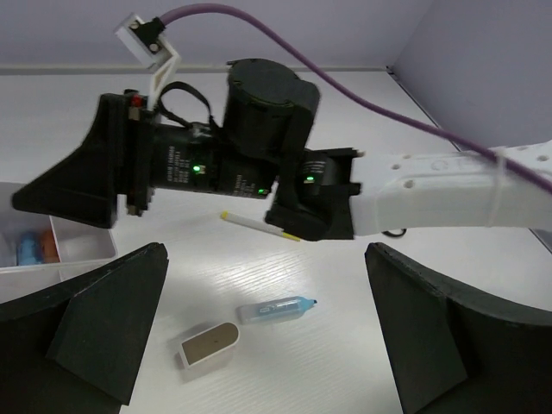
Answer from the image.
Estimate the distance between the camera and the surface at (366, 131). Answer: 724 mm.
what is distance of the surface at (277, 357) to the camera Answer: 397 mm.
The surface at (524, 41): more than 1000 mm from the lens or not? Write 1 for yes and 0 for no. Answer: 0
